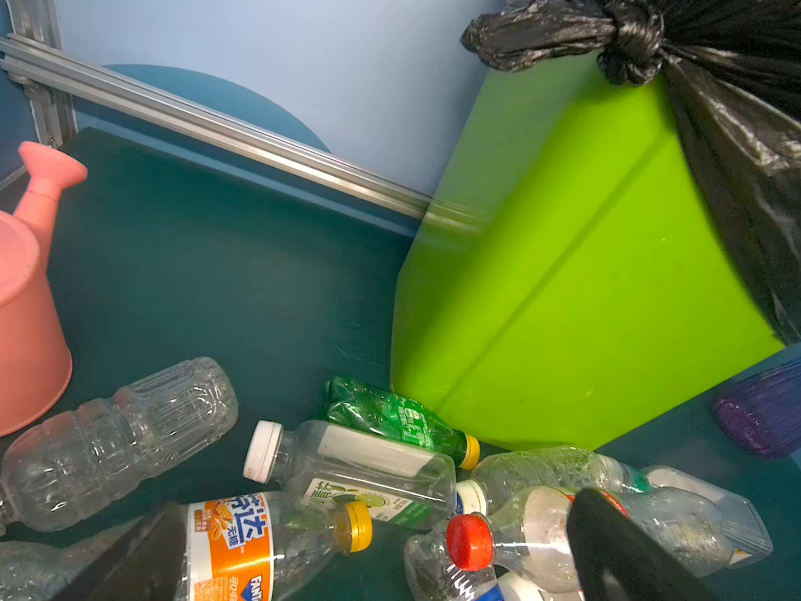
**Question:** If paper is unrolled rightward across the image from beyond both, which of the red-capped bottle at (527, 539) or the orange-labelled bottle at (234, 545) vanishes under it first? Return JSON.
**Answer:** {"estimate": "the orange-labelled bottle"}

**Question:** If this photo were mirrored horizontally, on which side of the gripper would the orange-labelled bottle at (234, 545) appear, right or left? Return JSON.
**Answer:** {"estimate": "right"}

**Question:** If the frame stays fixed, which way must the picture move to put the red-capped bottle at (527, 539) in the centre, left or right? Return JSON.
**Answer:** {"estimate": "left"}

